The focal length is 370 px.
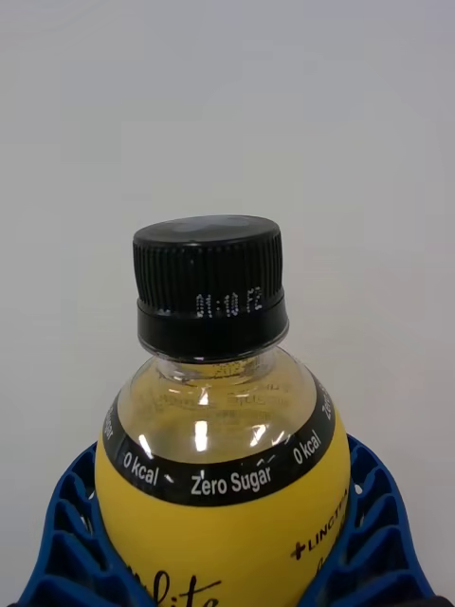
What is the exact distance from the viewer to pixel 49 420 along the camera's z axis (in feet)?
0.635

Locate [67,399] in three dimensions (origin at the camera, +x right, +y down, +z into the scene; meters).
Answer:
(-0.082, 0.050, 0.192)

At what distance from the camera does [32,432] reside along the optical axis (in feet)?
0.641

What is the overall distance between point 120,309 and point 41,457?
92mm

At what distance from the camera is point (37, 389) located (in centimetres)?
19.4

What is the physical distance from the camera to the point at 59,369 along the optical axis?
193 mm

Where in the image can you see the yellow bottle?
(219, 474)

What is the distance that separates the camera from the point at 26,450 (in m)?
0.199

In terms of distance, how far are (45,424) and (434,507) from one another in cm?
19.9

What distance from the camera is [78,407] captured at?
0.629ft

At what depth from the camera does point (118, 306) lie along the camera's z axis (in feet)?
0.619

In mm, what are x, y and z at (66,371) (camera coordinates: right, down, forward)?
(-83, 35, 192)

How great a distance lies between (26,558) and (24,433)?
0.084m

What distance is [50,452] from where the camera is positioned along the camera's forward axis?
195 millimetres

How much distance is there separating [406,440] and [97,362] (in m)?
0.156
